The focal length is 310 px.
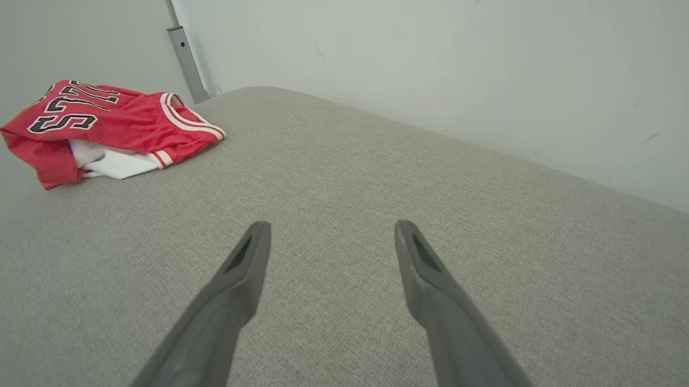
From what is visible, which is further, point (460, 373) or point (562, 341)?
point (562, 341)

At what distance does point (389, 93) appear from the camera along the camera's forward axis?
594 mm

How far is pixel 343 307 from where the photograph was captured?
20.6 centimetres

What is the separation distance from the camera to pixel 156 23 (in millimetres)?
814

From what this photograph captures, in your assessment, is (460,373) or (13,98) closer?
(460,373)

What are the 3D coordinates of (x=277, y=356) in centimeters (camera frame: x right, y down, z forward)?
(-4.1, 9.9, 18.7)

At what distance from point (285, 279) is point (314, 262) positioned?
0.079ft

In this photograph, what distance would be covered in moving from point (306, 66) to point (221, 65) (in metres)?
0.352

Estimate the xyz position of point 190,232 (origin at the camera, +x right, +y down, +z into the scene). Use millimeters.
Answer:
(-134, 34, 268)

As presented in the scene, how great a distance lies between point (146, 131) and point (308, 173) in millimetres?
219

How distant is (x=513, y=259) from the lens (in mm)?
228

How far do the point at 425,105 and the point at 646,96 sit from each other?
29.7cm

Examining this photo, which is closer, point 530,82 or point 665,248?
point 665,248

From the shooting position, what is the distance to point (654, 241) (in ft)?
0.799

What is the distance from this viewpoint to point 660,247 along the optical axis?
238mm

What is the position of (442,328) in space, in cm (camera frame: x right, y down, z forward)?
(2.3, 3.1, 7.2)

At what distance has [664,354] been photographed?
17.3cm

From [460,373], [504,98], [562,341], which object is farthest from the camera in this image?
[504,98]

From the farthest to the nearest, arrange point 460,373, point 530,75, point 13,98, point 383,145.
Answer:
point 13,98
point 530,75
point 383,145
point 460,373

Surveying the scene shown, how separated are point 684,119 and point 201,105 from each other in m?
0.656

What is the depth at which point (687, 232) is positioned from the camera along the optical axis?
0.255 meters

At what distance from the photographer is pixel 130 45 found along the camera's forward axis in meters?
0.786

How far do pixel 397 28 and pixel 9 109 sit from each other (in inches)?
32.88
